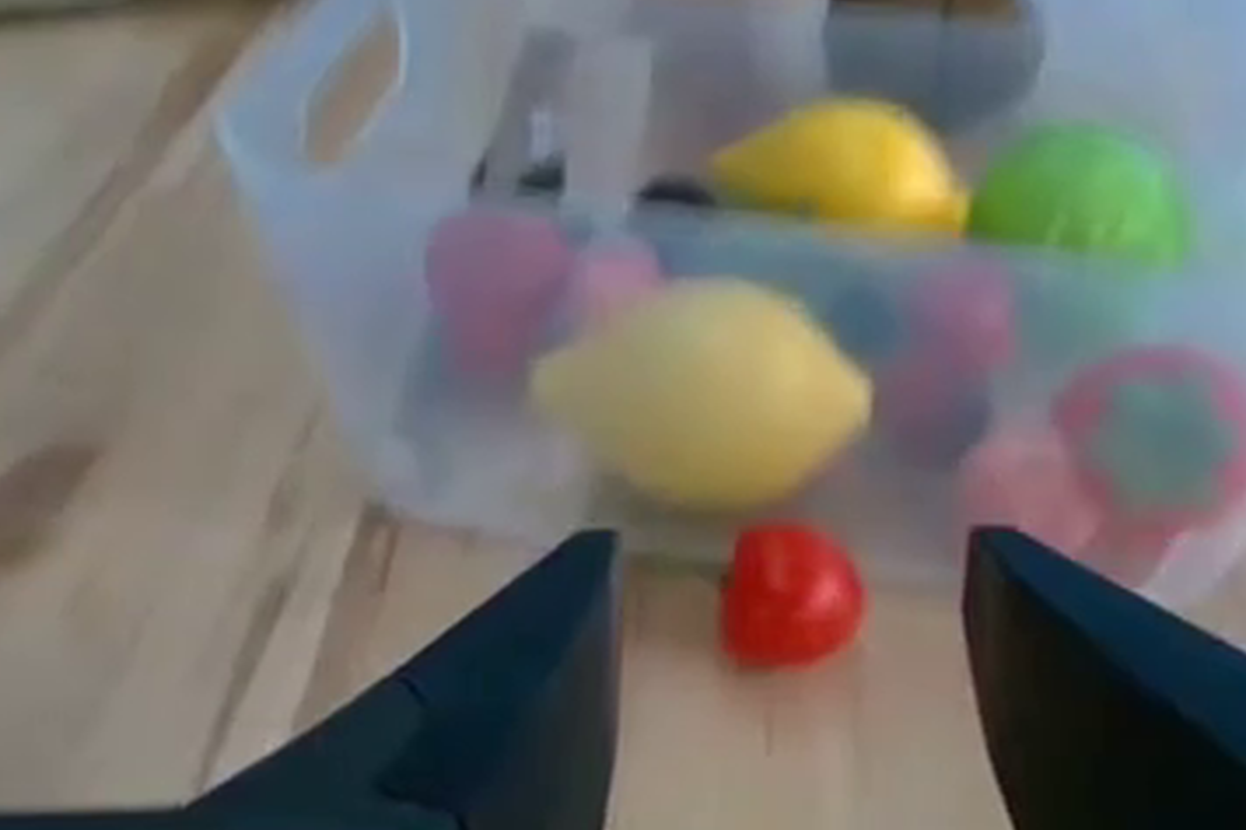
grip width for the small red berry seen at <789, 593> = 1 in
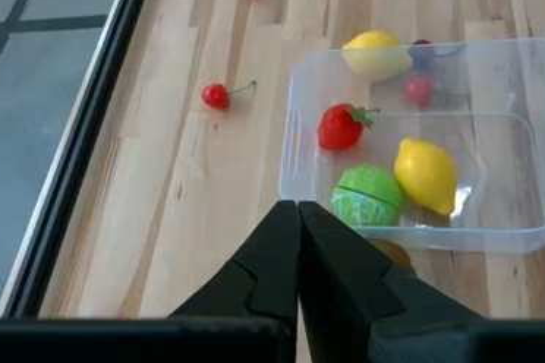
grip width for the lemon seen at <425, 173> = 2 in
